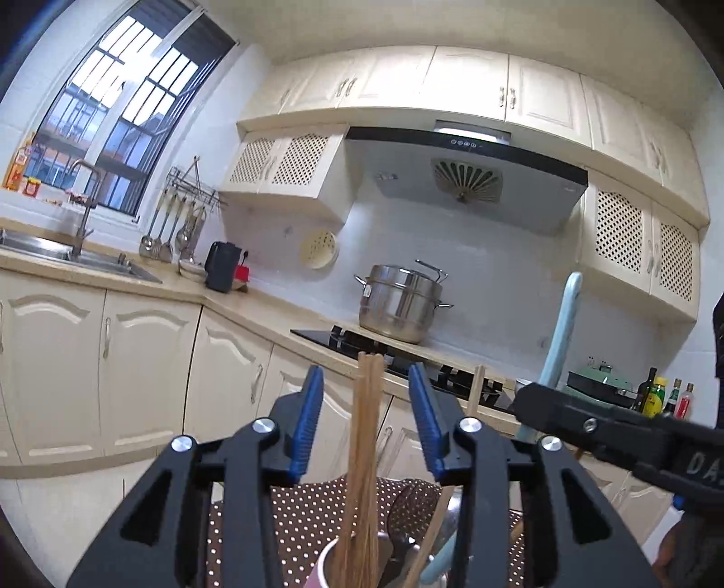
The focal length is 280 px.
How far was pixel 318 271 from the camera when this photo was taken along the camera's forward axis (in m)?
1.464

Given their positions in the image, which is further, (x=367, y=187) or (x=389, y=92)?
(x=367, y=187)

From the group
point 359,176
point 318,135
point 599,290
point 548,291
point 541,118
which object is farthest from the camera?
point 359,176

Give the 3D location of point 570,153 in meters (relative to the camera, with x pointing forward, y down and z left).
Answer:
(0.744, -0.584, -0.804)

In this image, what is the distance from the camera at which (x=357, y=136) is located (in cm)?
91.0

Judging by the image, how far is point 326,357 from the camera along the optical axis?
0.761 meters

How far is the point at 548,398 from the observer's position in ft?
0.289

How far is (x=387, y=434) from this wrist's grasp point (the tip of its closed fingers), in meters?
0.635

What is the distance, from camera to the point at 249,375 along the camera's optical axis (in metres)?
0.851

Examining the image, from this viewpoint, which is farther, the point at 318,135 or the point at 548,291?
the point at 318,135

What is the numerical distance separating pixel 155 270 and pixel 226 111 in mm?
1019

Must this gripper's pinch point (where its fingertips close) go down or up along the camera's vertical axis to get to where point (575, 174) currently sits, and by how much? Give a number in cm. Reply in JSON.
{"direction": "up", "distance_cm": 44.1}

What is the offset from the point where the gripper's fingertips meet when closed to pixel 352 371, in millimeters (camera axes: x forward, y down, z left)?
(597, 147, 30)

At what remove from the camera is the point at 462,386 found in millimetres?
847

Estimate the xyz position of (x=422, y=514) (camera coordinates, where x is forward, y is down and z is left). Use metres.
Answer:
(0.296, 0.289, -0.080)

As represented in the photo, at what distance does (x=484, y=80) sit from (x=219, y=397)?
1.671 metres

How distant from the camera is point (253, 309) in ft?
3.524

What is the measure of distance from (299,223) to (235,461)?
5.235ft

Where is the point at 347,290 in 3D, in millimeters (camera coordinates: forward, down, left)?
(1397, -65, 84)

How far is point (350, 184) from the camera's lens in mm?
1346

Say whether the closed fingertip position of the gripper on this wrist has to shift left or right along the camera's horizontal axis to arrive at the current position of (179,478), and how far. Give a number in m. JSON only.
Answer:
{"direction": "left", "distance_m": 0.049}

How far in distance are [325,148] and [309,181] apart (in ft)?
0.624

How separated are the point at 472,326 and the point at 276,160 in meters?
1.275

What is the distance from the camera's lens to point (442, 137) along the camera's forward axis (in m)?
0.796

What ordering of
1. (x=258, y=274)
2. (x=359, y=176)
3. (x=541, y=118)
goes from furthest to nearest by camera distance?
1. (x=258, y=274)
2. (x=359, y=176)
3. (x=541, y=118)

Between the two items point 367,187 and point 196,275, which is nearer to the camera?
point 196,275

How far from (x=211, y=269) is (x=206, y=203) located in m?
0.531
